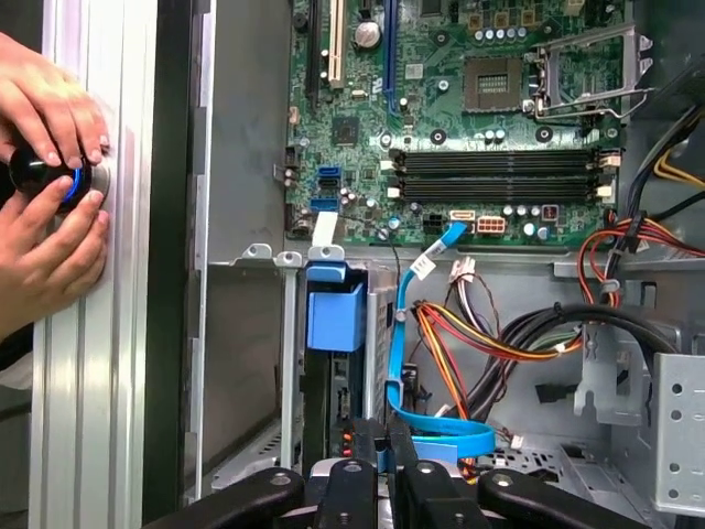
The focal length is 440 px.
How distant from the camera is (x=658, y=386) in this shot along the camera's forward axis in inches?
6.52

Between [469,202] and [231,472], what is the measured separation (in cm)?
23.4

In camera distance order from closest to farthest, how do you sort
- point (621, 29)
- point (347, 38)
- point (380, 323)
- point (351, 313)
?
point (351, 313)
point (380, 323)
point (621, 29)
point (347, 38)

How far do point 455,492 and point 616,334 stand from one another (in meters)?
0.211

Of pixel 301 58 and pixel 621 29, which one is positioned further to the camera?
pixel 301 58

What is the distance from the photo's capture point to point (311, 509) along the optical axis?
10.2 centimetres

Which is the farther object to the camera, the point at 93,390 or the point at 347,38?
the point at 93,390

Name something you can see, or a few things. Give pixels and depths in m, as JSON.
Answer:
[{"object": "knob", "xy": [33, 173], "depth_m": 0.374}]

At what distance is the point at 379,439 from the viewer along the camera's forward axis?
146 mm

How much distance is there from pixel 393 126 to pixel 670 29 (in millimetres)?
176

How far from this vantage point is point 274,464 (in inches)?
9.62

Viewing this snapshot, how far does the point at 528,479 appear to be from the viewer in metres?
0.105

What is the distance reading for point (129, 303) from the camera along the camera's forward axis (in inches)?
16.09

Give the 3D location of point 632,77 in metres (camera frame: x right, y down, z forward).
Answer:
(0.179, -0.123, 0.275)

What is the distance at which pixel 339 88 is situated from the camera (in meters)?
0.342

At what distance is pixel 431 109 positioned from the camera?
12.86 inches

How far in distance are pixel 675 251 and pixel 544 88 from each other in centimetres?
13.8

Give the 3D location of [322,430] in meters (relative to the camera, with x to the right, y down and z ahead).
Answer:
(-0.014, 0.074, 0.202)
